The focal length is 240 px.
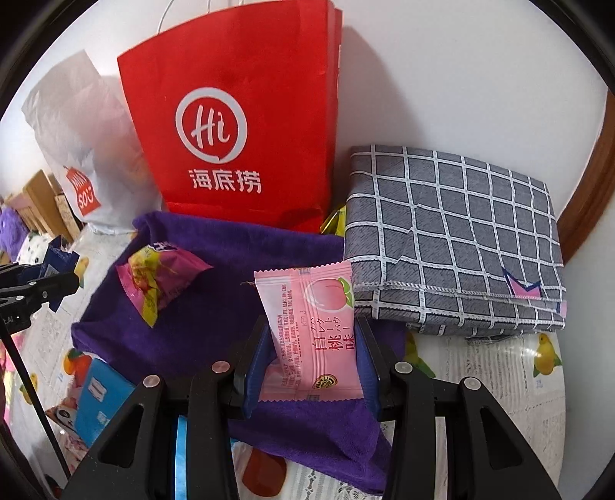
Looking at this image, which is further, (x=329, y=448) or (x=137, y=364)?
(x=137, y=364)

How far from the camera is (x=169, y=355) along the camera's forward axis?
19.6 cm

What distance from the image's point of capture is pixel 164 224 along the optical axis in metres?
0.28

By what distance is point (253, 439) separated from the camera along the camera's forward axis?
0.432 ft

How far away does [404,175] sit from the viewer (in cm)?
26.5

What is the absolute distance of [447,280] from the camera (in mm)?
200

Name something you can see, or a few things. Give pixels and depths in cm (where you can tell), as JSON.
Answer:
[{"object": "folded grey checked cloth", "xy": [454, 239], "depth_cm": 22.7}, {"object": "pink peach-printed packet", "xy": [313, 334], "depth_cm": 11.0}, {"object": "blue box", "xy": [98, 400]}]

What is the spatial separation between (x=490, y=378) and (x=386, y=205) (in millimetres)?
228

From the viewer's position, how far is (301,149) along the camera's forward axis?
19.8 cm

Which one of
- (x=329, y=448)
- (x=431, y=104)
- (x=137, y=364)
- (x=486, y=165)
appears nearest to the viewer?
(x=329, y=448)

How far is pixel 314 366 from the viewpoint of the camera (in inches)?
4.10

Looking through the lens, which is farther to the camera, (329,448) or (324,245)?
(324,245)

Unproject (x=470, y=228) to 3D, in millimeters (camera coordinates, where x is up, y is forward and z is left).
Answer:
(40, 237, -190)

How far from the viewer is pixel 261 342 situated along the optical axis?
94 mm

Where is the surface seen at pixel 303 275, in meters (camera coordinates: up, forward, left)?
(-0.007, 0.127, 0.005)

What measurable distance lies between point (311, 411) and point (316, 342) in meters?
0.11

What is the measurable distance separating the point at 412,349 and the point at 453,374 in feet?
0.18

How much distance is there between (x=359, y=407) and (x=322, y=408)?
3.3 cm
